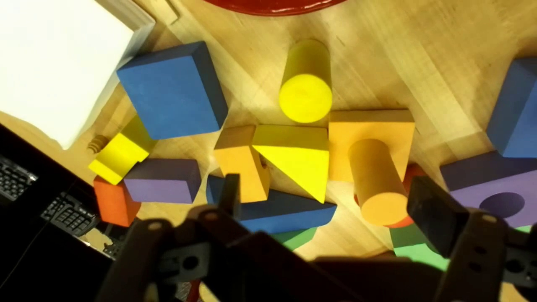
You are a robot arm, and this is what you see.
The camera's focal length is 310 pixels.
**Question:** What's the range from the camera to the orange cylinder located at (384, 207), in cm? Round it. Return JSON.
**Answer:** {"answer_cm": 24}

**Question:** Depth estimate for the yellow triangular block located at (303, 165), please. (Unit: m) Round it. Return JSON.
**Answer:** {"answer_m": 0.30}

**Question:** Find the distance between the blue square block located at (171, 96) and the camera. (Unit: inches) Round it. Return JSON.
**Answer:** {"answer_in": 11}

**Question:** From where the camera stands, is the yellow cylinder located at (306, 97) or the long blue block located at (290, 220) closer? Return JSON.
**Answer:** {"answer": "yellow cylinder"}

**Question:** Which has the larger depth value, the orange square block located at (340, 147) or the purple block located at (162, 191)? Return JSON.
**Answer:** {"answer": "purple block"}

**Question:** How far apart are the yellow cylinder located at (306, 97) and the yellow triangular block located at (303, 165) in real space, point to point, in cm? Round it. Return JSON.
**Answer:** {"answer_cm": 10}

